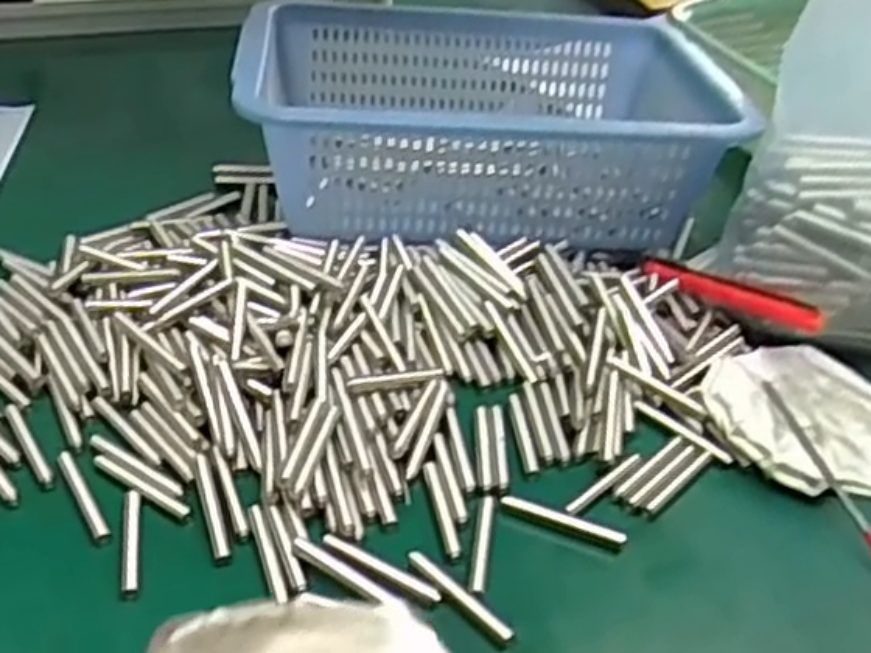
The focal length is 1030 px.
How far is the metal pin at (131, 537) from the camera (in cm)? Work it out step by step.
Edges: (132, 489), (129, 597)
True size ≈ 4.7 cm
Apparent size = √((132 − 129)² + (597 − 489)²) = 108 px
Distance from the camera = focal length × true size ÷ apparent size = 1030 × 4.7 ÷ 108 = 44.8 cm
